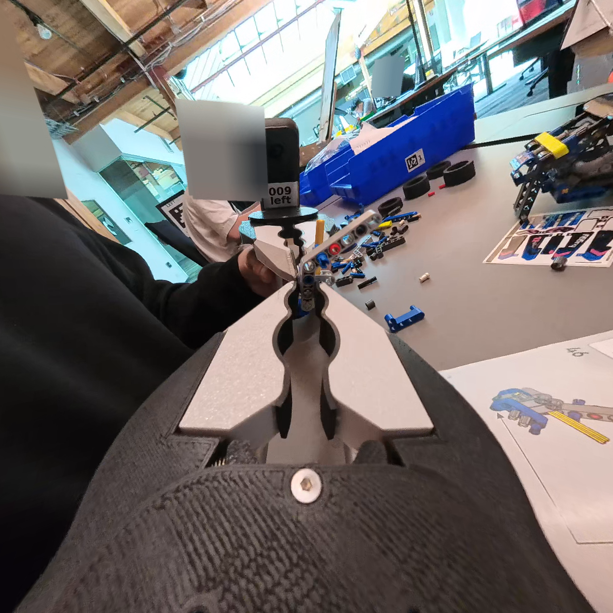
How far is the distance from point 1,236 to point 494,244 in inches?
17.32

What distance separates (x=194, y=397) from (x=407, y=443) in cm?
5.6

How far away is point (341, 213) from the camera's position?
2.079 ft

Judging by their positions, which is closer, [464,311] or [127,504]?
[127,504]

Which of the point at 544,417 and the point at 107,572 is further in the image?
the point at 544,417

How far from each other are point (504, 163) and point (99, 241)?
1.967 feet

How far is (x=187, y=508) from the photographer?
4.6cm

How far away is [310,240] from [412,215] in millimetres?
267

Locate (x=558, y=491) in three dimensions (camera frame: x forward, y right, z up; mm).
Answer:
(91, 89, -66)

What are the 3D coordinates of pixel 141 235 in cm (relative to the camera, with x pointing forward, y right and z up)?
(442.7, -283.3, 122.8)

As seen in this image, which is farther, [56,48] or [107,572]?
[56,48]

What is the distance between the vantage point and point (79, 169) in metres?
3.77

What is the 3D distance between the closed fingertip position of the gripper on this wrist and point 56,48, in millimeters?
5235

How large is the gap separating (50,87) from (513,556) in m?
5.32

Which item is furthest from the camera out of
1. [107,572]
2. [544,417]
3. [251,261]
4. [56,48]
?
[56,48]

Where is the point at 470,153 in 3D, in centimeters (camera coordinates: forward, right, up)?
(50.3, 32.1, 29.9)

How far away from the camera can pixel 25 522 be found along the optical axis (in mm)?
149

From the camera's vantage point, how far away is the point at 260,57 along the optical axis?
4.75 meters

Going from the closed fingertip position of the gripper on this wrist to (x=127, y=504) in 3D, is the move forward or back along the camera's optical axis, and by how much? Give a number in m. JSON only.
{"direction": "back", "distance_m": 0.102}

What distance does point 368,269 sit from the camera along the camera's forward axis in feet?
1.12

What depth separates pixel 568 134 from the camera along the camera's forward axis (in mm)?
215

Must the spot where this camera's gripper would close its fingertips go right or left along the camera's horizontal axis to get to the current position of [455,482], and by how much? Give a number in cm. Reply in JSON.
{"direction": "right", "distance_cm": 3.1}

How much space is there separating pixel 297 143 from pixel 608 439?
0.28 m

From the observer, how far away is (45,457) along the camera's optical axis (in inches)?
6.61

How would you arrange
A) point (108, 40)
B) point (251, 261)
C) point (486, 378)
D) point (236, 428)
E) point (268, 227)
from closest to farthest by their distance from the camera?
point (236, 428) → point (486, 378) → point (268, 227) → point (251, 261) → point (108, 40)

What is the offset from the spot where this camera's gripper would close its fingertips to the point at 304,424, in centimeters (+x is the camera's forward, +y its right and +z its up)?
(4.6, -0.2, -10.5)

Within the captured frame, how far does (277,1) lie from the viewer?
4.27 metres
